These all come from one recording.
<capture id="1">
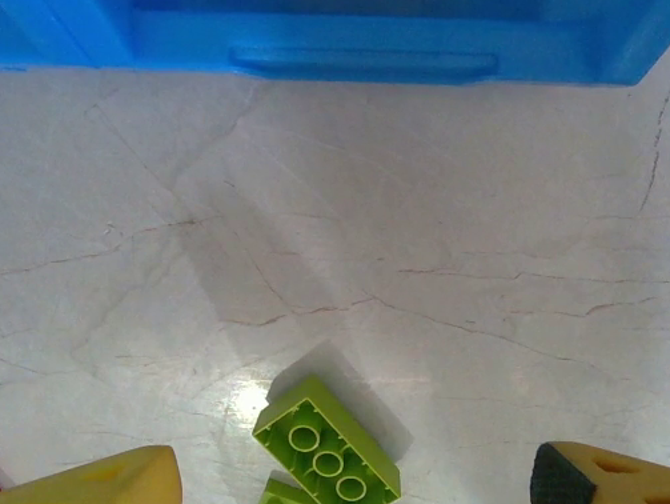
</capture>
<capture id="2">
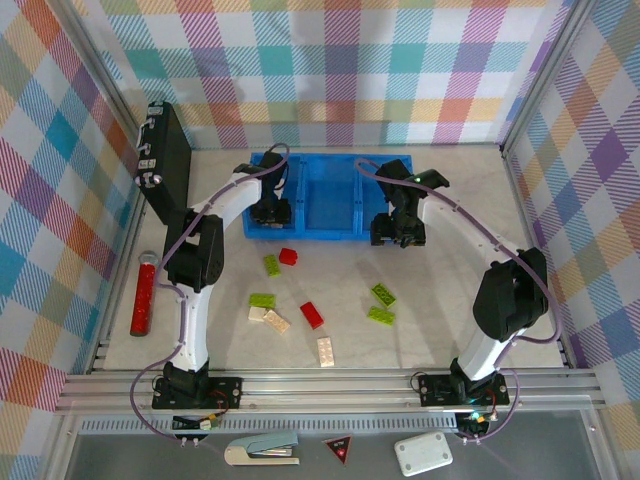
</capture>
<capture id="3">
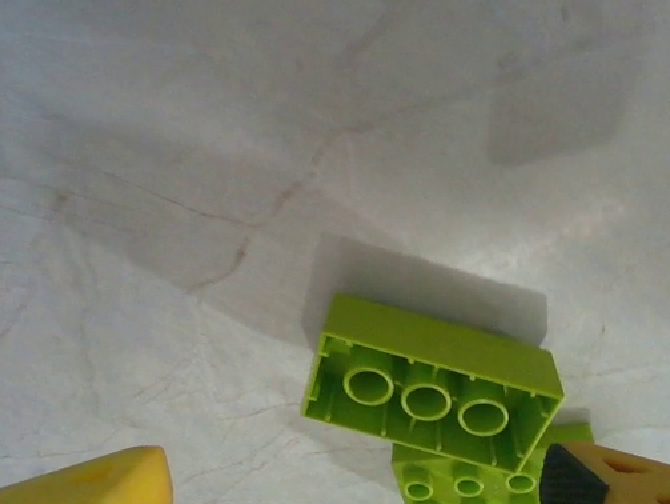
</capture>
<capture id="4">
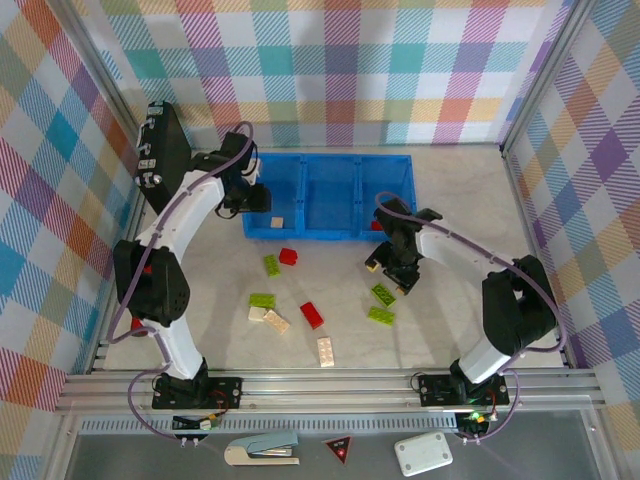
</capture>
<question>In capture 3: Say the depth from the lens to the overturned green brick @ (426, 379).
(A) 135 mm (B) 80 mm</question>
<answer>A</answer>
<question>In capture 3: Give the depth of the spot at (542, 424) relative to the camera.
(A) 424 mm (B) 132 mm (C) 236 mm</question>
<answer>B</answer>
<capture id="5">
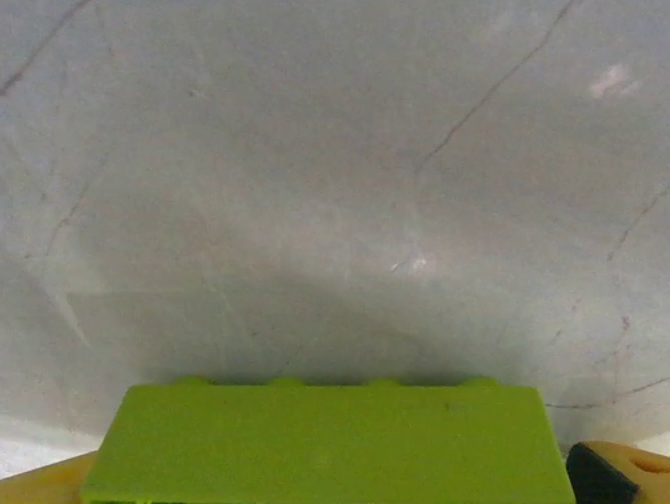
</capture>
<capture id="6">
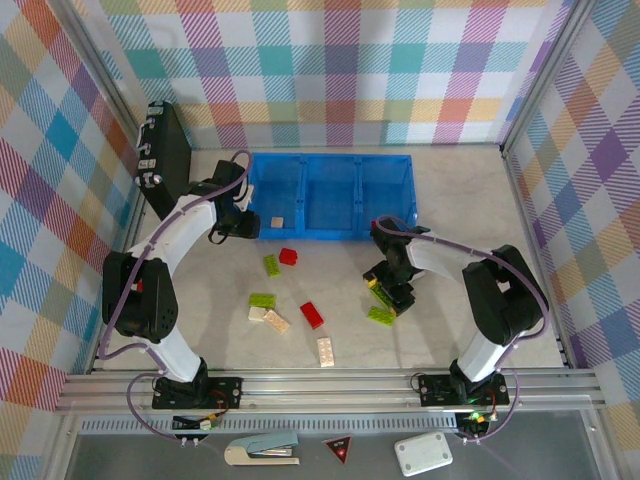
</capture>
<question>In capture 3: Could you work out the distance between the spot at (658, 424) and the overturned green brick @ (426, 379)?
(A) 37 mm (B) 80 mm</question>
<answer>B</answer>
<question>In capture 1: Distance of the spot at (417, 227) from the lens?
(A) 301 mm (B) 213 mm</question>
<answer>B</answer>
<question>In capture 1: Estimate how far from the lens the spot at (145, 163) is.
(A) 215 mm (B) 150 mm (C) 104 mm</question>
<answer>A</answer>
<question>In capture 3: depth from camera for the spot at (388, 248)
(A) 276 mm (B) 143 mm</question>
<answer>B</answer>
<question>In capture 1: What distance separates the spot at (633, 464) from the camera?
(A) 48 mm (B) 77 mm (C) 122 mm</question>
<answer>B</answer>
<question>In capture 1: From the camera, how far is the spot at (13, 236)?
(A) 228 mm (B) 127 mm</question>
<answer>A</answer>
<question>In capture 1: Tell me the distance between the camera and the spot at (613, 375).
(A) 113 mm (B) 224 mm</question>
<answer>B</answer>
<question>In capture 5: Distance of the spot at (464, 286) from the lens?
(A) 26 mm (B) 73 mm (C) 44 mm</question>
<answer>B</answer>
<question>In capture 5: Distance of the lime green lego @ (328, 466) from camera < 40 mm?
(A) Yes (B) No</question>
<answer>B</answer>
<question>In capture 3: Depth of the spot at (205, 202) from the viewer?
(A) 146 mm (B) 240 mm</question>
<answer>A</answer>
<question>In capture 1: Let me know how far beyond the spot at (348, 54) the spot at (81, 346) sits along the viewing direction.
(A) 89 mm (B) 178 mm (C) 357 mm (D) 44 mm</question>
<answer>A</answer>
